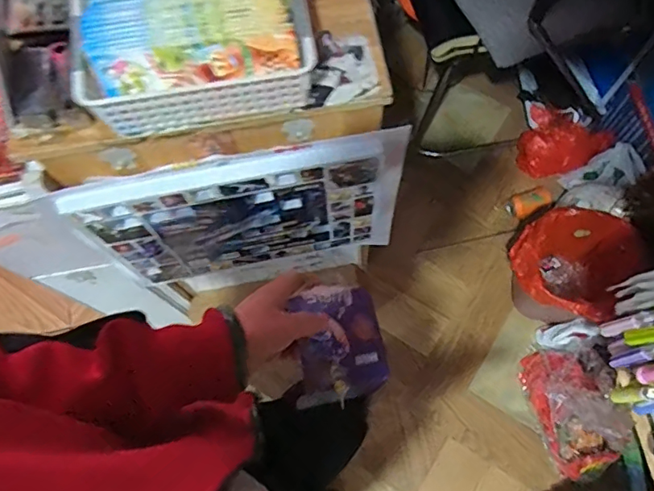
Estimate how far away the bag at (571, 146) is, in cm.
143.8
